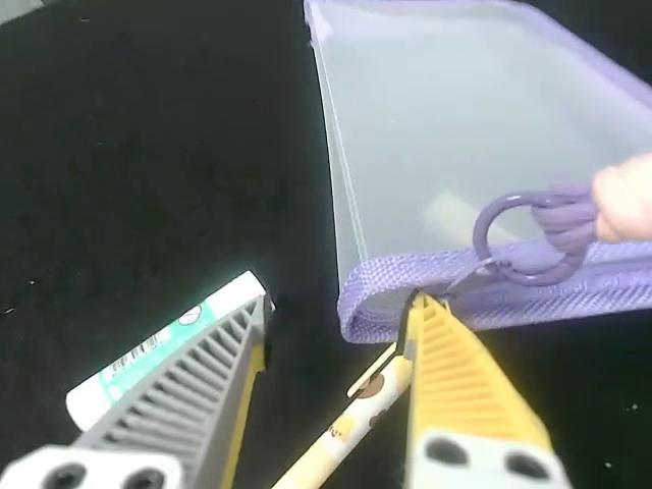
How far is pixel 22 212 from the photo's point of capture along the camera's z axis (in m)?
0.254

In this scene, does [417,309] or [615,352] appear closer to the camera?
[417,309]

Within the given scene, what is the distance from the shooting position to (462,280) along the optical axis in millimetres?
125

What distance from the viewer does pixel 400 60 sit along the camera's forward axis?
0.281 metres

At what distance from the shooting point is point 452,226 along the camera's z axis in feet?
0.710

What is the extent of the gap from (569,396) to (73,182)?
26.2cm

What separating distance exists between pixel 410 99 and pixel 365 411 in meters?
0.173

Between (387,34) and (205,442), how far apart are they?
0.279 meters

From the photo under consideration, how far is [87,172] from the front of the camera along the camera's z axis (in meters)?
0.263

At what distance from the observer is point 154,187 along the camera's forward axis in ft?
0.823

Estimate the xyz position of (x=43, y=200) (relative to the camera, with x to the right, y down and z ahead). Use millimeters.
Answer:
(-150, -21, 257)

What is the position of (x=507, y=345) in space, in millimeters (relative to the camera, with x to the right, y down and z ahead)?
(76, 43, 184)

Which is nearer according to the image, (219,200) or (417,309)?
(417,309)

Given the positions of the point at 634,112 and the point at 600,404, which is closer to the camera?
the point at 600,404

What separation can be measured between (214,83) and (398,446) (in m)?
0.231

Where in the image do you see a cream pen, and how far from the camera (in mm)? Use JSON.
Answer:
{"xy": [341, 433], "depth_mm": 170}

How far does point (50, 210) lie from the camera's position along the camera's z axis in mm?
252

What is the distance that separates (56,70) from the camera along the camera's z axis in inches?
12.53
